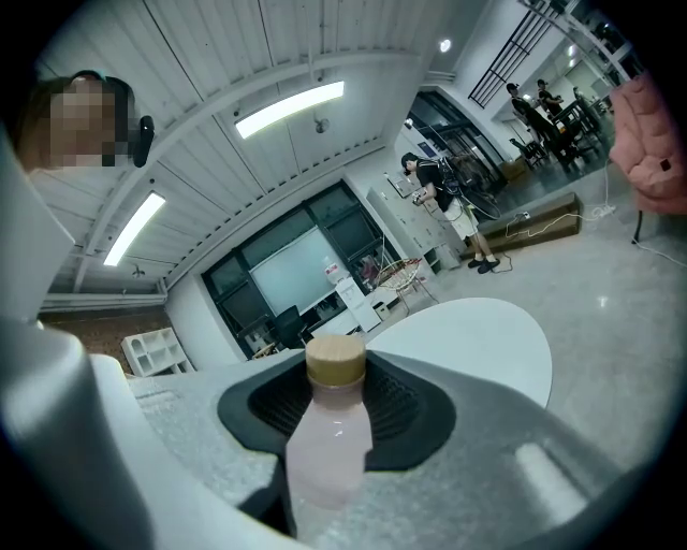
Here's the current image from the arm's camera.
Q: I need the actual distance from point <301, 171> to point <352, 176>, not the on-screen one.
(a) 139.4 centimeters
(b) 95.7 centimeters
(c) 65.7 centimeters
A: (b)
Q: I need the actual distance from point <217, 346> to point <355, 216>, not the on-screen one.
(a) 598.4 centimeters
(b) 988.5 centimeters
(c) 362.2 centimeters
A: (c)
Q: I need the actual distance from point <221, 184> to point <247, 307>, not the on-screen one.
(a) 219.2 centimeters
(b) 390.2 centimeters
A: (a)
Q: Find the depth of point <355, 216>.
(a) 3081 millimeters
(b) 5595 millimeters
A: (a)
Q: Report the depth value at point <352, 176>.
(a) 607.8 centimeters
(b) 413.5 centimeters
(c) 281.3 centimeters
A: (c)
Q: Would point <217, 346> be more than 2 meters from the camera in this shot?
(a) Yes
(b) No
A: (a)
